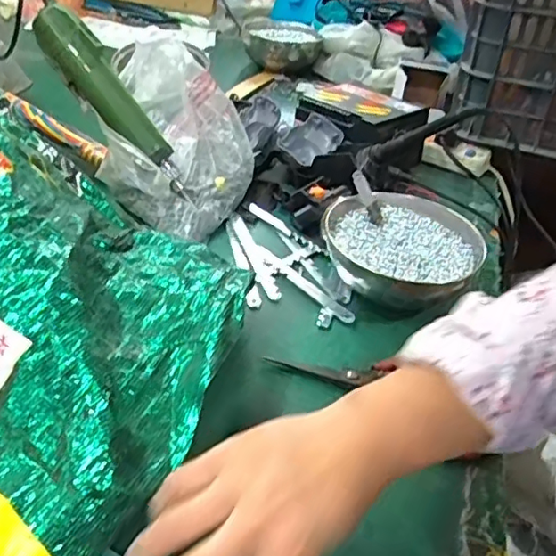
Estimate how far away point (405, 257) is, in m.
0.569
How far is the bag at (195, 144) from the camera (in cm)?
64.3
